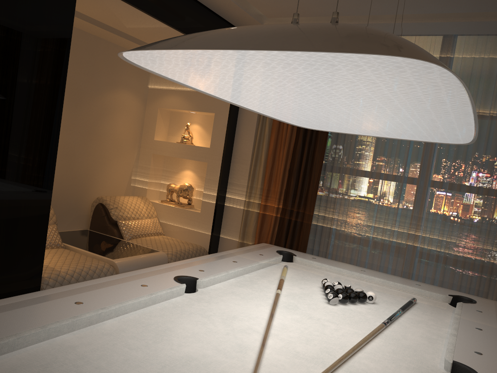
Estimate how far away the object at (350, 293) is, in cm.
214.5
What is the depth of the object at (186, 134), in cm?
471.6
